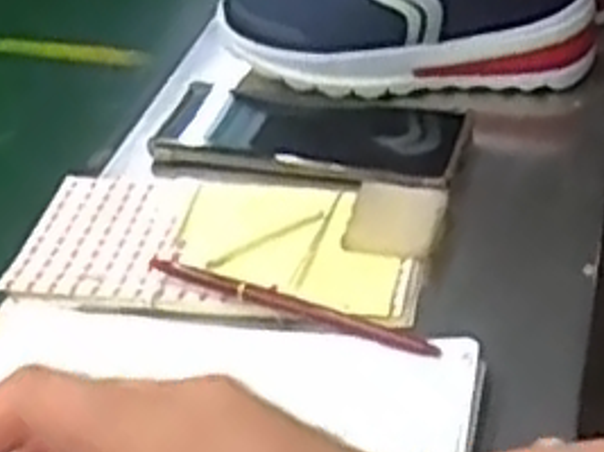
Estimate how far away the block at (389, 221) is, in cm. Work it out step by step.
Edges: (350, 214), (443, 226)
Physical size: about 4.5 cm
Apparent size = sqrt((443 - 350)^2 + (226 - 214)^2) = 94 px
Focal length: about 1270 px
Distance from the camera = focal length * physical size / apparent size = 1270 * 4.5 / 94 = 60.8 cm
